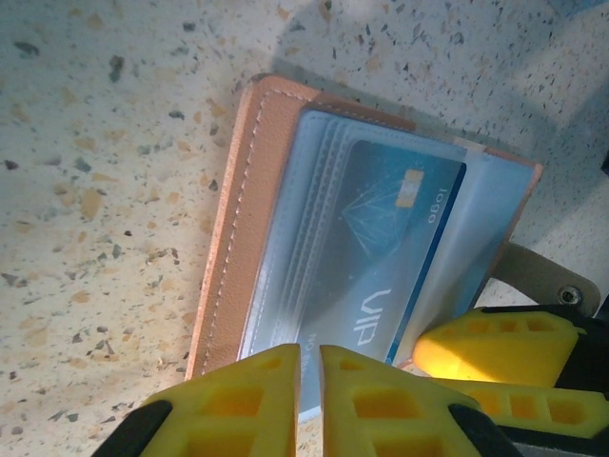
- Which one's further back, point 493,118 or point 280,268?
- It's point 493,118.
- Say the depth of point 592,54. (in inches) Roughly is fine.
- Looks like 7 inches.
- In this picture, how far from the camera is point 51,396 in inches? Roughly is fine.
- The depth is 3 inches.
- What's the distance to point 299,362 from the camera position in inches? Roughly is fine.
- About 3 inches.
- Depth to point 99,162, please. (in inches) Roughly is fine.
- Close to 3 inches.
